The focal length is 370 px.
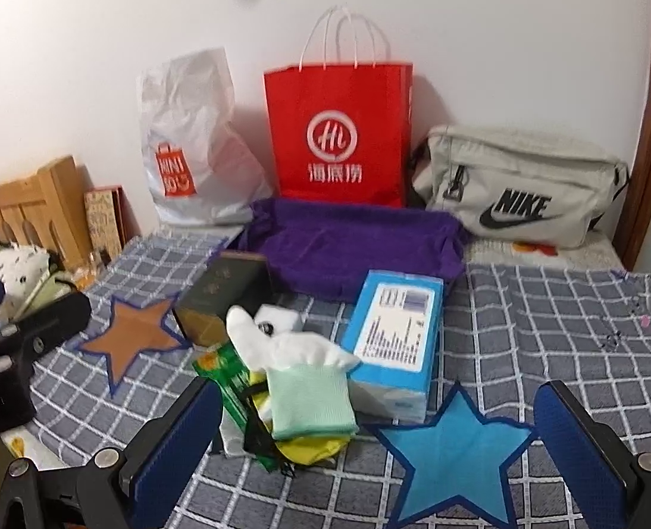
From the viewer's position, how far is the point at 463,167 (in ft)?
1.808

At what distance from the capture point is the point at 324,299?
485mm

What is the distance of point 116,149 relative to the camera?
0.866 m

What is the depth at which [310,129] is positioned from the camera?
23.25 inches

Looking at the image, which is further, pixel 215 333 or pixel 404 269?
pixel 404 269

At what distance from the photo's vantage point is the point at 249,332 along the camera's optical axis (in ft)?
1.087

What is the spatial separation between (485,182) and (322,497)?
500 mm

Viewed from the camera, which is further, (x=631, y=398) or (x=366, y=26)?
(x=366, y=26)

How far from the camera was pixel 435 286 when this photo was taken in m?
0.402

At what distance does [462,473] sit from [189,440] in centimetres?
27.4

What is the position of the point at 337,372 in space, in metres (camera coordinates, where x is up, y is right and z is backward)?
(-0.093, 0.009, -0.308)

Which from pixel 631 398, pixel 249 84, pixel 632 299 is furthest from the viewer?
pixel 249 84

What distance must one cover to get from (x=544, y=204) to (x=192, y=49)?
768mm

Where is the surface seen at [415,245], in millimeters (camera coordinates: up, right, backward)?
(31, 141, -568)

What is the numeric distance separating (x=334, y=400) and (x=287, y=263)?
29.5 cm

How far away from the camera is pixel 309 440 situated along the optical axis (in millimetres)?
284

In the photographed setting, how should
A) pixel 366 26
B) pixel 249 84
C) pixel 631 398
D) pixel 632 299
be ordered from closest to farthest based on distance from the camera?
pixel 631 398 < pixel 632 299 < pixel 366 26 < pixel 249 84

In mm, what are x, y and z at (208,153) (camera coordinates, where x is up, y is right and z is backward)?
(185, -200, -576)

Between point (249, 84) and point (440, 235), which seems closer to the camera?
point (440, 235)

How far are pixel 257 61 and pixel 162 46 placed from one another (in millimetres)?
259

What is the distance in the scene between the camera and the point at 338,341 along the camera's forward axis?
42.6cm

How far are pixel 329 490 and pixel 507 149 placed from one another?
1.767ft

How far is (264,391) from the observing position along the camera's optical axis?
0.303m
